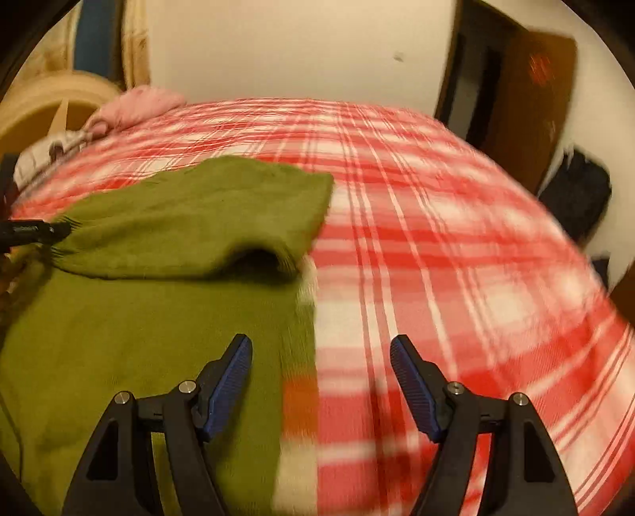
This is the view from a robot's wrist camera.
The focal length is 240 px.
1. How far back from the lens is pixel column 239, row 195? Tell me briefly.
Seen from the camera, pixel column 239, row 195 lies at a depth of 24.5 cm.
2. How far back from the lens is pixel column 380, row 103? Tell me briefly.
Seen from the camera, pixel column 380, row 103 lies at a depth of 163.7 cm.
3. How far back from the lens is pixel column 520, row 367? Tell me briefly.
Seen from the camera, pixel column 520, row 367 lies at a depth of 12.8 cm.
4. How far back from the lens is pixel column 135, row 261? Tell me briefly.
Seen from the camera, pixel column 135, row 261 lies at a depth of 17.3 cm.
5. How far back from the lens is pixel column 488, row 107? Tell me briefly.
Seen from the camera, pixel column 488, row 107 lies at a depth of 229.1 cm.
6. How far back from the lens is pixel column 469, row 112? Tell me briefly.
Seen from the camera, pixel column 469, row 112 lies at a depth of 267.1 cm.
